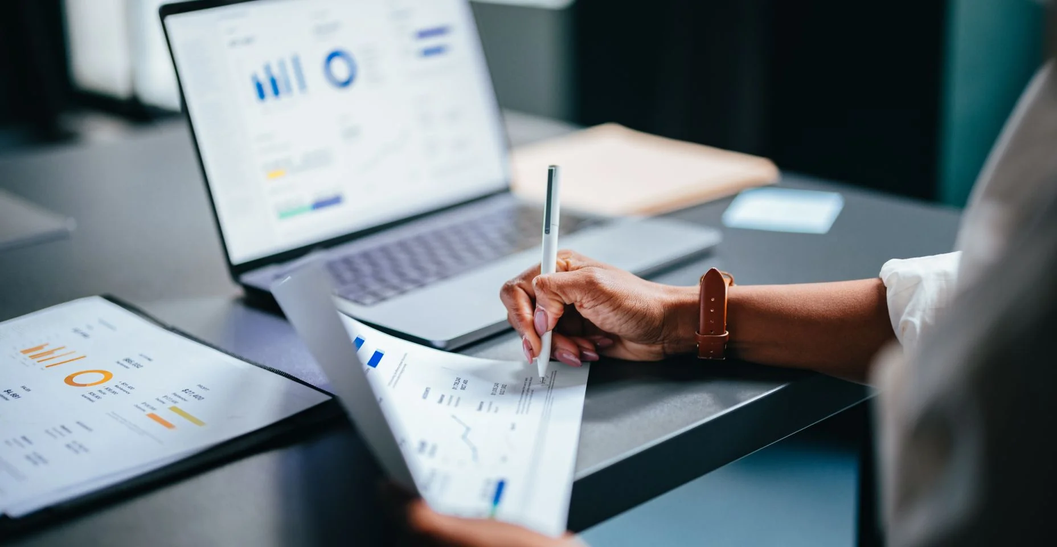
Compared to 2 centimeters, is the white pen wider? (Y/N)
N
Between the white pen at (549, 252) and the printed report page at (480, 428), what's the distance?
~15.9 centimeters
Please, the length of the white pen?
~15.3 centimeters
